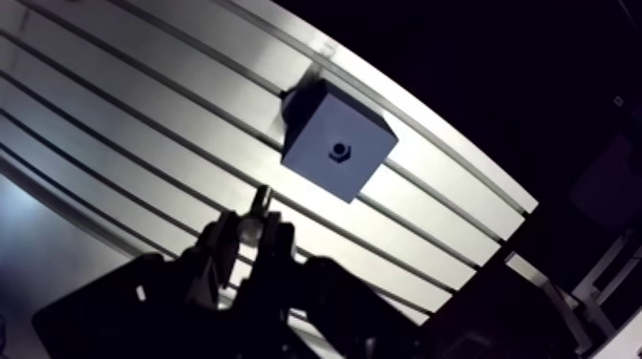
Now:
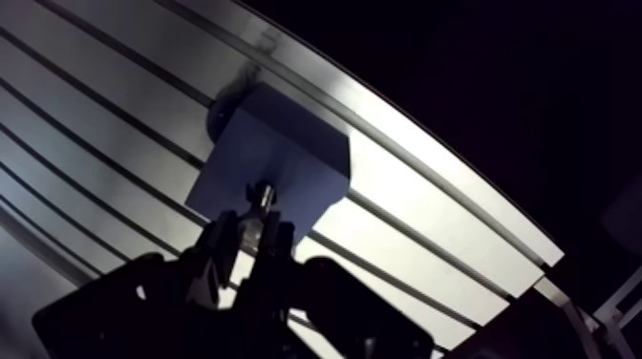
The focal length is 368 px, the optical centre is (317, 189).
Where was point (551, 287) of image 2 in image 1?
[528, 267]
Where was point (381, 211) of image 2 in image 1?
[405, 173]
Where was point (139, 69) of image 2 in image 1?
[222, 67]
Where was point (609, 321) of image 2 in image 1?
[588, 298]
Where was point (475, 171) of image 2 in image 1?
[470, 140]
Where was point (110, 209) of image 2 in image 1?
[179, 186]
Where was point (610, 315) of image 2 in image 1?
[589, 293]
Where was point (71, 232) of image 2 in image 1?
[134, 211]
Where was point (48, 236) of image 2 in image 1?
[106, 219]
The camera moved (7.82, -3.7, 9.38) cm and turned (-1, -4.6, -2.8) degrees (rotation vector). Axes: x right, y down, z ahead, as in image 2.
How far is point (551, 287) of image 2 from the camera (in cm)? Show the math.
Match in image 1: (528, 267)
Lens distortion: too large to triangulate
Depth by eye ≈ 155.0 cm
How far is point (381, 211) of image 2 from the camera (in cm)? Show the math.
Match in image 1: (405, 173)
Lens distortion: small
Without the rotation = (405, 173) rotated by (1, 4.6, 2.8) degrees = (438, 171)
Shift in x = 438 − 381 = 57 px
Pixels from centre = 438 − 317 = 121 px
Depth = (focal length × move right − pixels from centre × move ahead) ÷ shift = (368 × 7.82 − 121 × 9.38) ÷ 57 = (2877.76 − 1134.98) ÷ 57 = 1742.78 ÷ 57 = 30.6 cm
